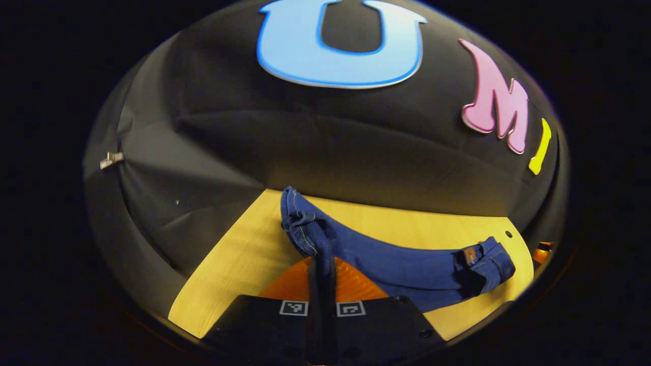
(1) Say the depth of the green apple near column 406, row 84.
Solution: I can't find the green apple in this picture.
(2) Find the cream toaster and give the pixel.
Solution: No cream toaster in view, so I can't say.
(3) At which pixel can you see the pale wooden table, and how far away, in millimetres?
Solution: column 244, row 254, 321 millimetres
